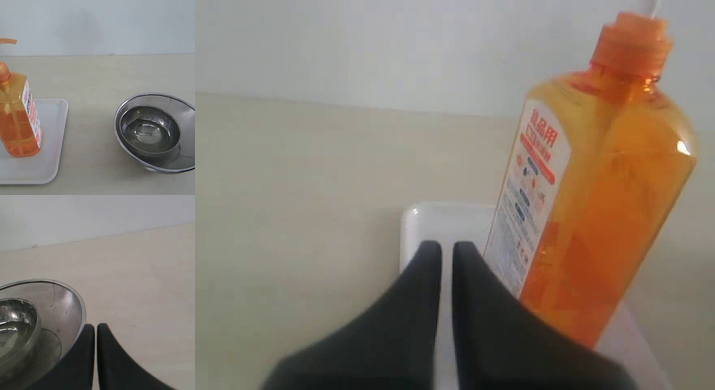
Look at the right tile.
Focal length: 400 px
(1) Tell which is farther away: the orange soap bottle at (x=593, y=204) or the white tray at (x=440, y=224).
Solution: the white tray
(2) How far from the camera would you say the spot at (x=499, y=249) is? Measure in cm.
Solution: 27.4 cm
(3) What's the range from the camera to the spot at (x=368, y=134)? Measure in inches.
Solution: 23.5 in
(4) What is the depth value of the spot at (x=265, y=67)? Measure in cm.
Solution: 62.8 cm
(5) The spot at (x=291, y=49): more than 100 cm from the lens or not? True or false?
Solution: false
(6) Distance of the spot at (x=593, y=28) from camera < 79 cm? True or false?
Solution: true
